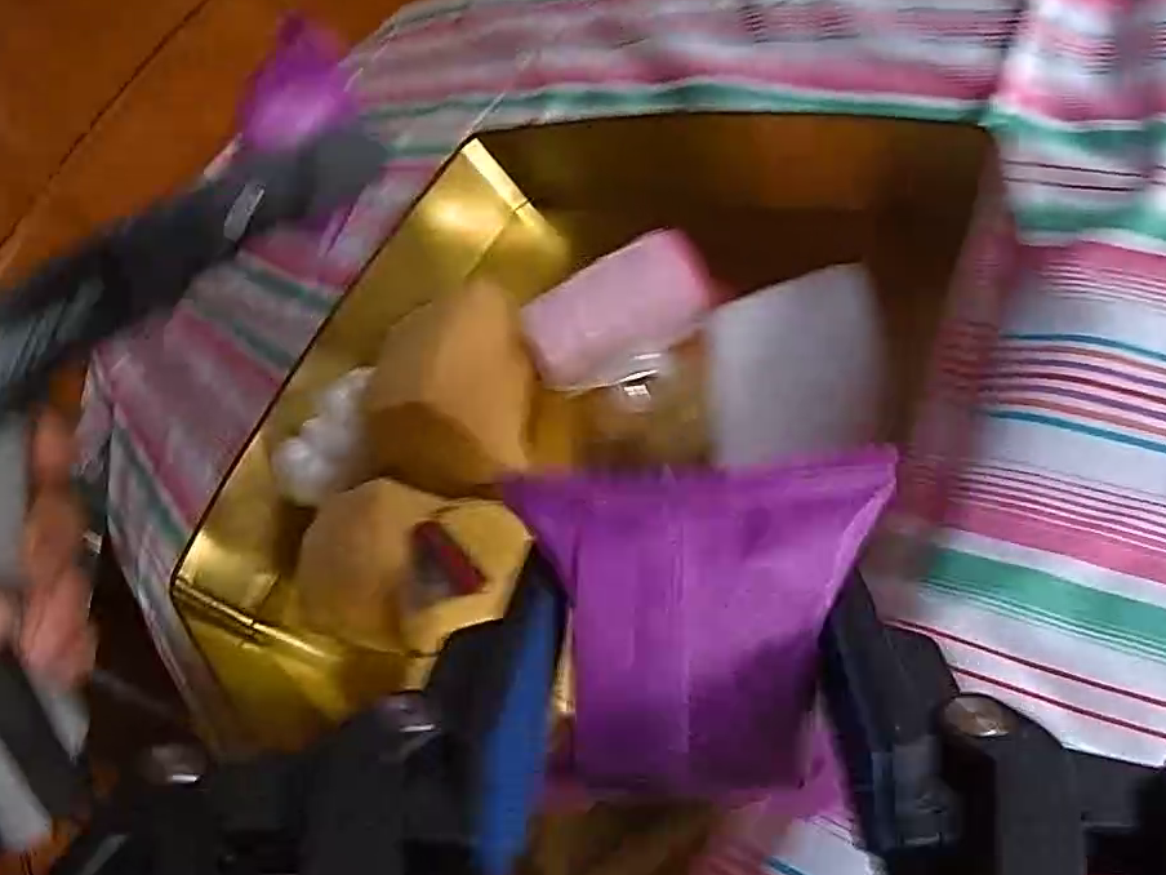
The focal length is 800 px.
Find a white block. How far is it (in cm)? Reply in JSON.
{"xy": [796, 365], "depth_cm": 25.8}
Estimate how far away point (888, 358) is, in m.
0.256
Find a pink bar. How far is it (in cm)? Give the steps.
Pixel: (626, 301)
Edge pixels: (533, 358), (706, 268)
Span in the image = √((706 - 533)² + (358 - 268)²) = 195 px
Real span ≈ 7.5 cm
Distance from the camera = focal length · real span / span in the image = 800 · 7.5 / 195 = 30.8 cm
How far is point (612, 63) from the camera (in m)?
0.487
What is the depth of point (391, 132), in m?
0.612
